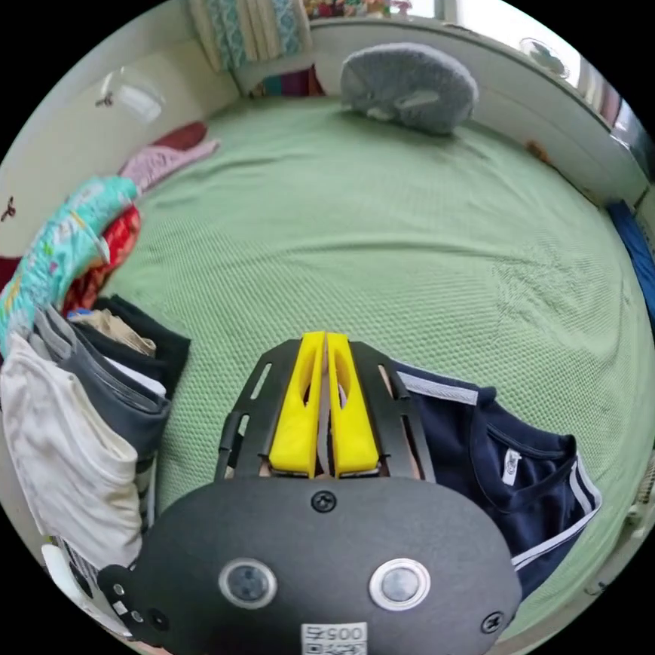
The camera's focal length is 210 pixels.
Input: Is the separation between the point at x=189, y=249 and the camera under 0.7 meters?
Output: yes
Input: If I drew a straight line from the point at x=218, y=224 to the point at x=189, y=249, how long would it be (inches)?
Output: around 2.5 inches
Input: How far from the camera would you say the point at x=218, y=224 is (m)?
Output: around 0.307 meters
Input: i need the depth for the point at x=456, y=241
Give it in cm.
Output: around 25.5 centimeters
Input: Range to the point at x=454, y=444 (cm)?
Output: around 15.0 centimeters
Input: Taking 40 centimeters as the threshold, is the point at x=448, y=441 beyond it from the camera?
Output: no
